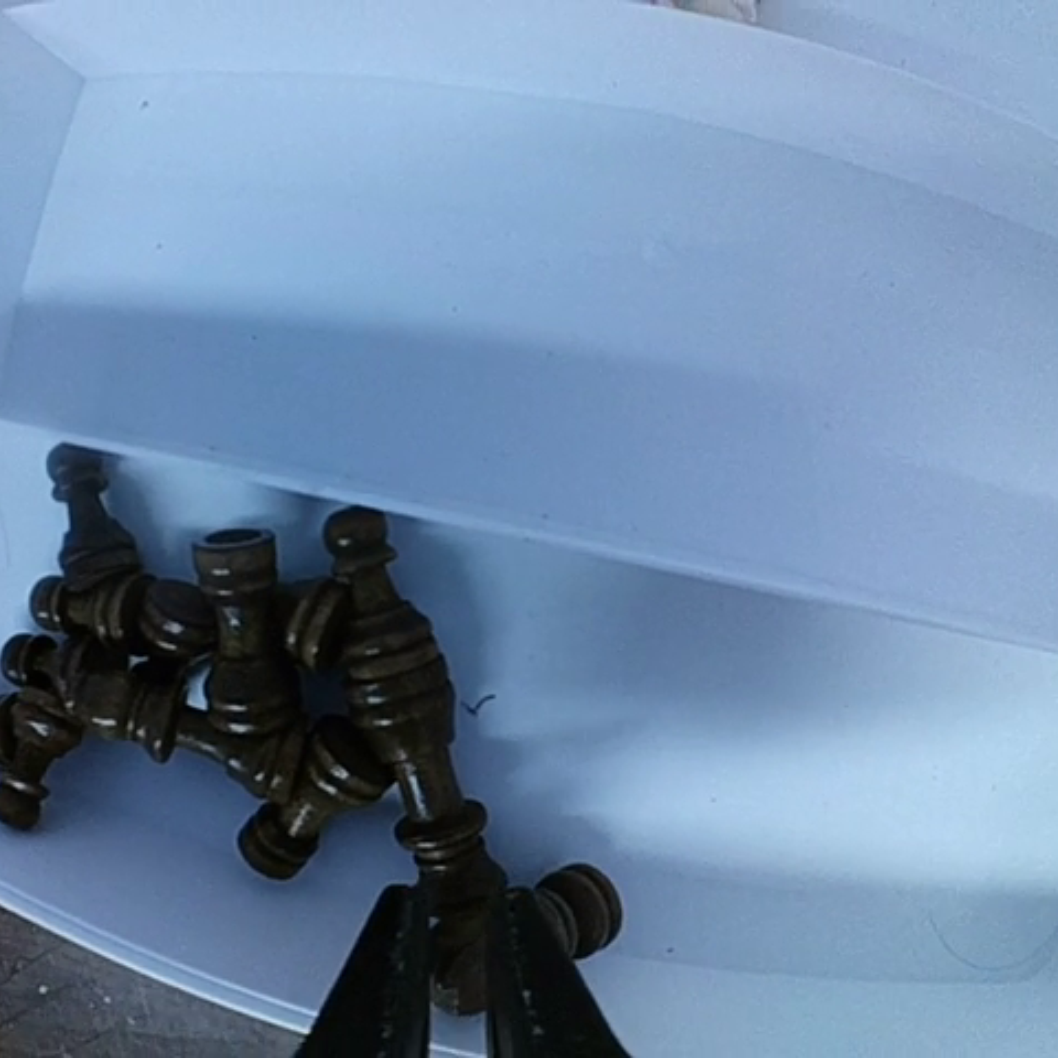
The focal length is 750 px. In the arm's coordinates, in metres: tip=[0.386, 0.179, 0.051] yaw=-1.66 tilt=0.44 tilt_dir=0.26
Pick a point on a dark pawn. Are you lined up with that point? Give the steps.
Dark pawn: at (342, 776)
Spot straight below the gripper: (481, 846)
Offset right in the image ≈ -0.022 m
Offset up in the image ≈ 0.014 m
Image right, in the arm's axes = (cos(yaw), sin(yaw)) = (cos(-1.66), sin(-1.66)) = (-0.089, -0.996)
Image up, in the arm's axes = (-sin(yaw), cos(yaw)) = (0.996, -0.089)
Move = offset right × image right + offset up × image up = -0.022 × (-0.089, -0.996) + 0.014 × (0.996, -0.089) = (0.016, 0.021) m
New position = tip + move = (0.386, 0.179) + (0.016, 0.021) = (0.402, 0.200) m
Length of the move = √(0.016² + 0.021²) = 0.026 m
Lined up (within 0.02 m)? 0.026 ≥ 0.02, so no
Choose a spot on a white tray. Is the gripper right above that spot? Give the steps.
White tray: at (627, 296)
Spot straight below the gripper: (481, 846)
Offset right in the image ≈ 0.025 m
Offset up in the image ≈ 0.093 m
Image right, in the arm's axes = (cos(yaw), sin(yaw)) = (cos(-1.66), sin(-1.66)) = (-0.089, -0.996)
Image up, in the arm's axes = (-sin(yaw), cos(yaw)) = (0.996, -0.089)
Move = offset right × image right + offset up × image up = 0.025 × (-0.089, -0.996) + 0.093 × (0.996, -0.089) = (0.090, -0.033) m
New position = tip + move = (0.386, 0.179) + (0.090, -0.033) = (0.476, 0.146) m
Length of the move = √(0.090² + (-0.033)²) = 0.096 m
Lined up (within 0.02 m)? 0.096 ≥ 0.02, so no
